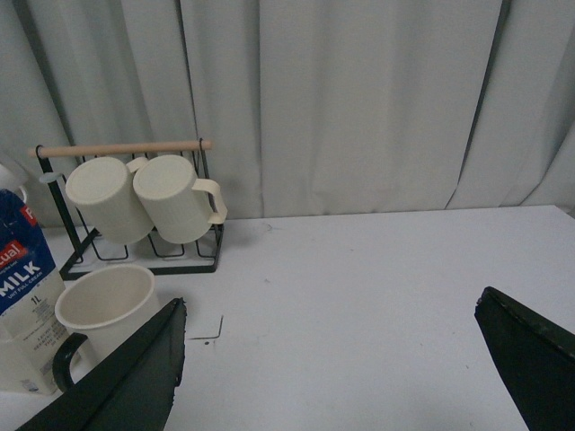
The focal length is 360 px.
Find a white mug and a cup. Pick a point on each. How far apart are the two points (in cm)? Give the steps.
White mug: pixel (99, 186), depth ≈ 42.1 cm
Cup: pixel (168, 188), depth ≈ 42.2 cm
Difference in the image plane ≈ 8.2 cm
Depth difference = 42.2 - 42.1 = 0.1 cm
Distance = sqrt(difference in the image plane^2 + depth difference^2) = sqrt(8.2^2 + 0.1^2) = 8.2 cm
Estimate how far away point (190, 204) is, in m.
0.44
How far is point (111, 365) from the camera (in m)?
0.07
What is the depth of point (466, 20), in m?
0.46
